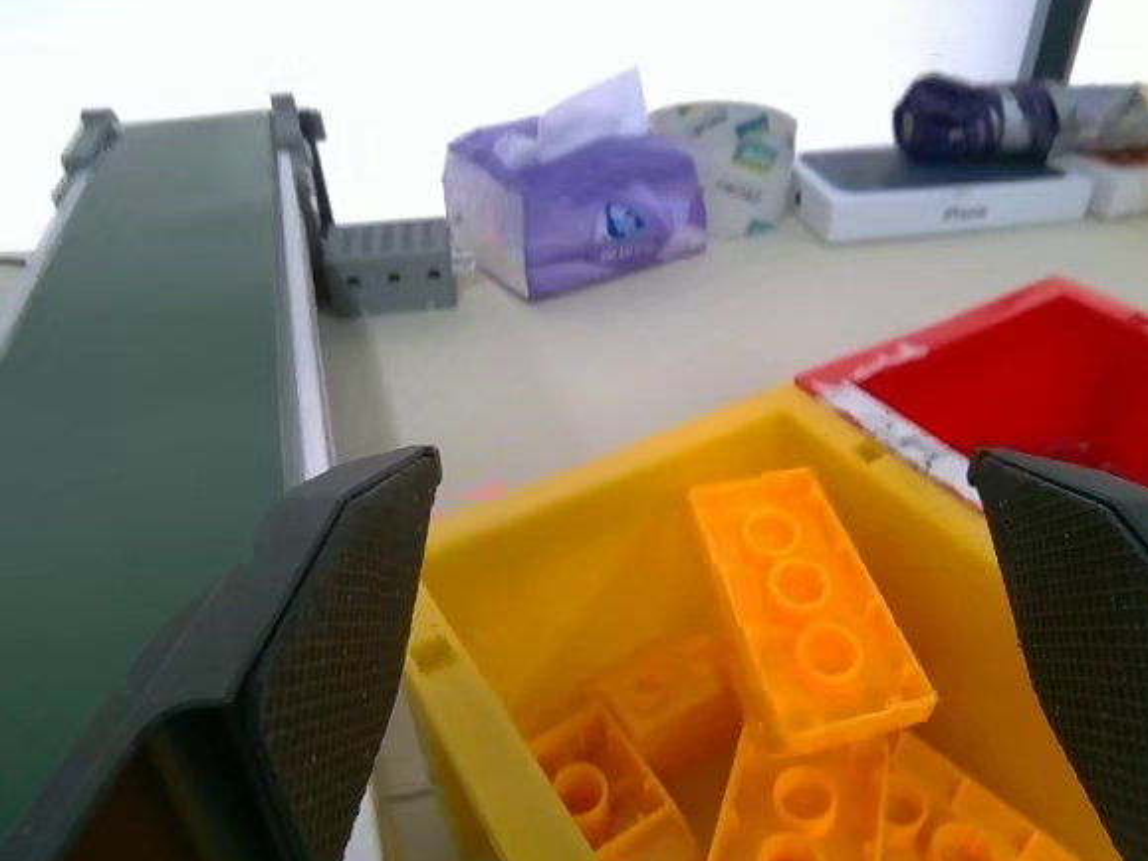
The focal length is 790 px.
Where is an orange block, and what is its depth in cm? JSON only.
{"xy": [829, 671], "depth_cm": 15.5}
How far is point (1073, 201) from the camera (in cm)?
50.4
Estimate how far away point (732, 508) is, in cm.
18.9
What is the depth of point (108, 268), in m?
0.30
